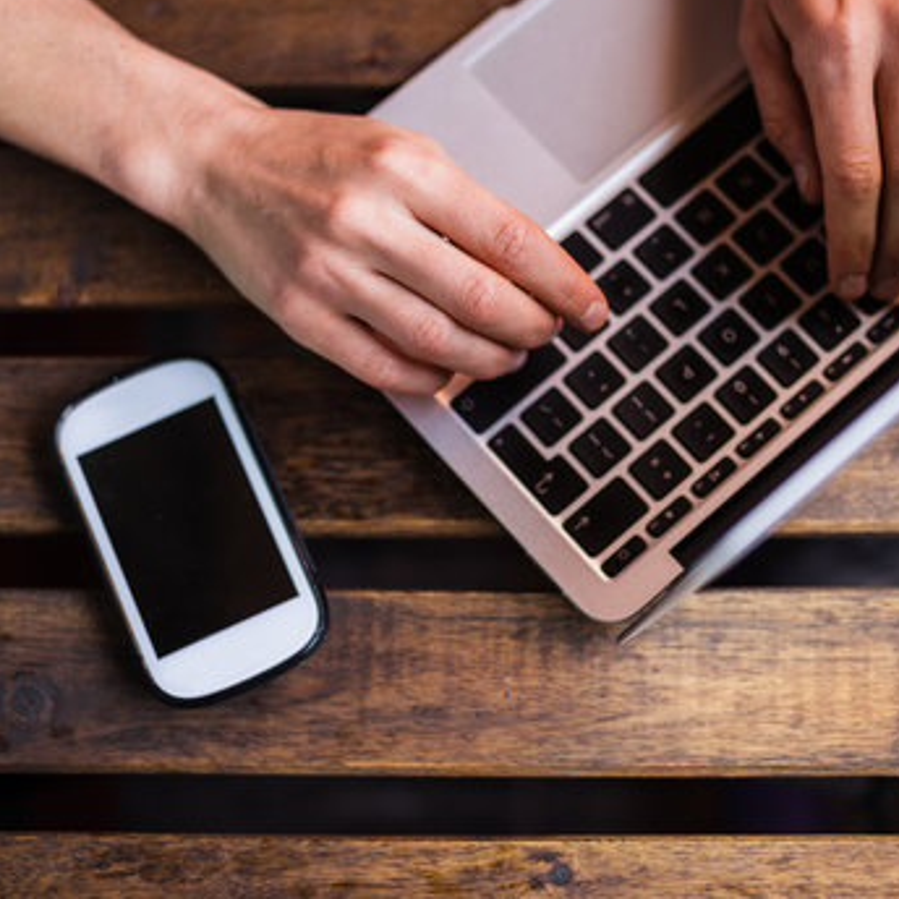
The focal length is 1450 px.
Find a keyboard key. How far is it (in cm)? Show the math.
Location: (704, 150)
Edges: (652, 194), (753, 105)
Size in the image = √((753 − 652)² + (194 − 105)²) = 135 px
Real size ≈ 4.6 cm
Distance from the camera = focal length × real size / size in the image = 1450 × 4.6 / 135 = 49.4 cm
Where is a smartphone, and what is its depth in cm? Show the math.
Location: (189, 531)
Edges: (126, 375), (252, 683)
Size in the image = √((252 − 126)² + (683 − 375)²) = 333 px
Real size ≈ 11.3 cm
Distance from the camera = focal length × real size / size in the image = 1450 × 11.3 / 333 = 49.2 cm
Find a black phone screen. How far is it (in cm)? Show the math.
Location: (186, 526)
Edges: (147, 427), (223, 628)
Size in the image = √((223 − 147)² + (628 − 427)²) = 215 px
Real size ≈ 7.3 cm
Distance from the camera = focal length × real size / size in the image = 1450 × 7.3 / 215 = 49.2 cm
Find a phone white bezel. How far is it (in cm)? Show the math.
Location: (236, 638)
Edges: (124, 377), (249, 680)
Size in the image = √((249 − 124)² + (680 − 377)²) = 328 px
Real size ≈ 11.1 cm
Distance from the camera = focal length × real size / size in the image = 1450 × 11.1 / 328 = 49.1 cm
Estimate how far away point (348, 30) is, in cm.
53.9
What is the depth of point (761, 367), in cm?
47.7
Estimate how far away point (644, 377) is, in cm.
47.9
